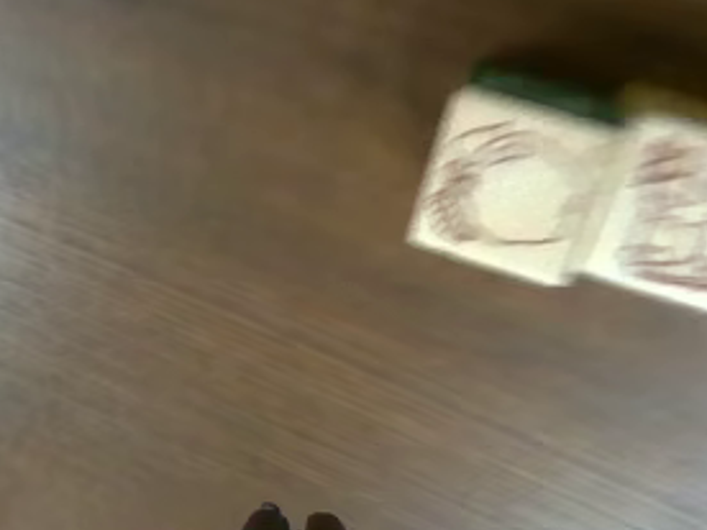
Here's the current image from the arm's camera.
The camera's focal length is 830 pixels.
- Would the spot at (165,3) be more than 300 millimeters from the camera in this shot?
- No.
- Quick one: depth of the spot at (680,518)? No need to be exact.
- About 202 millimeters.
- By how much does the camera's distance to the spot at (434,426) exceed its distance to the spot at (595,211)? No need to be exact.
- About 58 millimeters.
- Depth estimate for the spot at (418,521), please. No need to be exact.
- About 216 millimeters.
